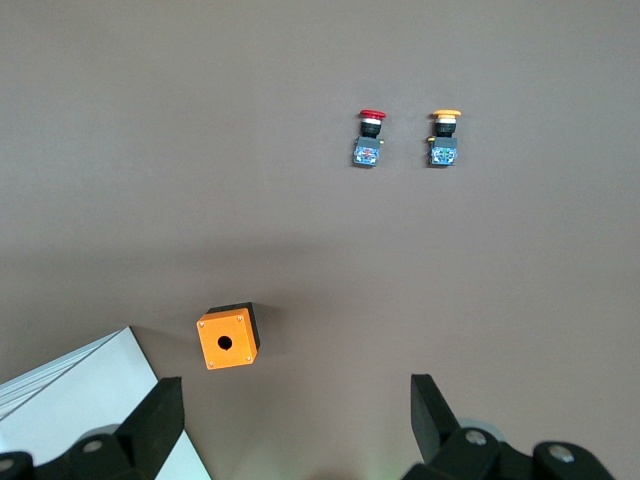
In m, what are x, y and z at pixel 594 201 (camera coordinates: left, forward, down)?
(-0.415, 0.585, -0.061)

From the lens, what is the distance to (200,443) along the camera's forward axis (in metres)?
0.673

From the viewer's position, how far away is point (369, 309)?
624 mm

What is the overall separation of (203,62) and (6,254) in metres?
0.448

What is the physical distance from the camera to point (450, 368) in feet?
2.087

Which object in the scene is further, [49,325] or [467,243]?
[49,325]

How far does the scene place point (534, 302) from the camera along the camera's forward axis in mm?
614

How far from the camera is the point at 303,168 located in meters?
0.590

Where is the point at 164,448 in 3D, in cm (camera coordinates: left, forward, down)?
(5.3, 12.9, 7.0)

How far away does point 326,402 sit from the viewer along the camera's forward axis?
65.3 centimetres

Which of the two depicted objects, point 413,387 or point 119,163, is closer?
point 413,387

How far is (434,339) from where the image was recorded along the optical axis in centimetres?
62.9

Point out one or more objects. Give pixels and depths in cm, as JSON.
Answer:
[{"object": "cabinet", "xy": [227, 337], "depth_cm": 57.9}]

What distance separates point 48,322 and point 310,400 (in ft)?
1.507

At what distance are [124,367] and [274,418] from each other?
25.7 centimetres

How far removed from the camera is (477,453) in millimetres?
97

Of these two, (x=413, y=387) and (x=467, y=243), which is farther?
(x=467, y=243)

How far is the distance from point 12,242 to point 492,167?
2.525 ft
